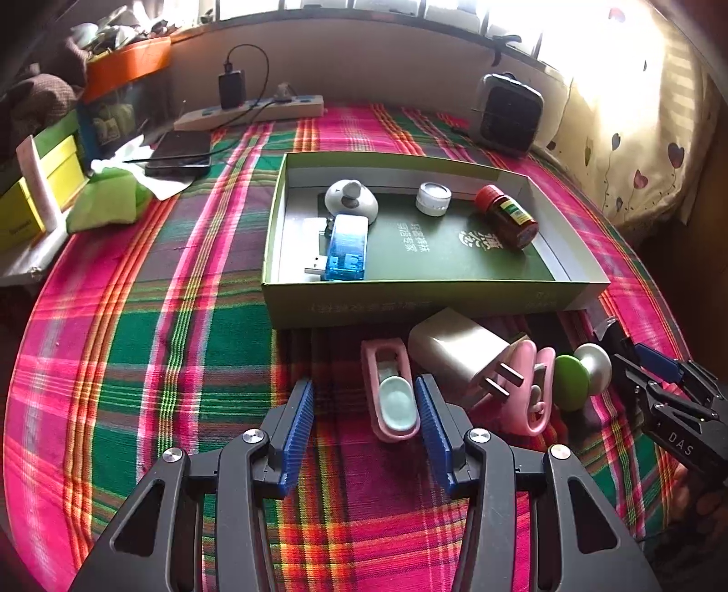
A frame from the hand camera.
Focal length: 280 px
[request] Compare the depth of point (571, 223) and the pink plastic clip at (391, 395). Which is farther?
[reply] Point (571, 223) sits farther back.
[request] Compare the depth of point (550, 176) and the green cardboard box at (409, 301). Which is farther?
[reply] Point (550, 176) sits farther back.
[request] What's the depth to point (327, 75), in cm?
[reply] 41.3 centimeters, roughly.
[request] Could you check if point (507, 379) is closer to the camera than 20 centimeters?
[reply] yep
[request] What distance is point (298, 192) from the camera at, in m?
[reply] 0.217 meters.
